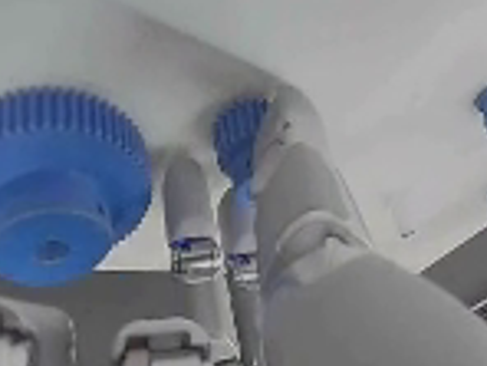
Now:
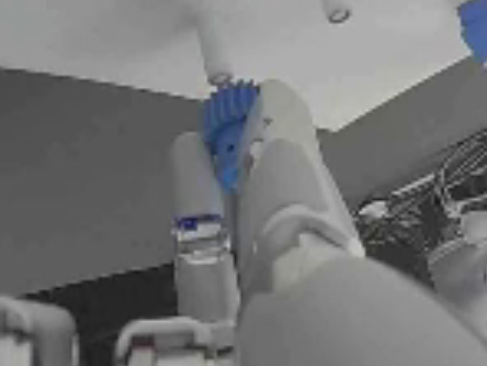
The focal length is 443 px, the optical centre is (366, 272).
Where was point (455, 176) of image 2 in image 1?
out of view
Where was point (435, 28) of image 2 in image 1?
[475, 204]
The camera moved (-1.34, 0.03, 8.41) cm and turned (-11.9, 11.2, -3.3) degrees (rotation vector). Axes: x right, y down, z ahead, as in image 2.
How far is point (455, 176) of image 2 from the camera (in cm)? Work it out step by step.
In image 1: out of view, so can't triangulate
Depth ≈ 64.4 cm
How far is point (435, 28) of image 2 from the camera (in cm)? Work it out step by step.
In image 1: (475, 204)
Lens distortion: too large to triangulate
Depth ≈ 19.8 cm
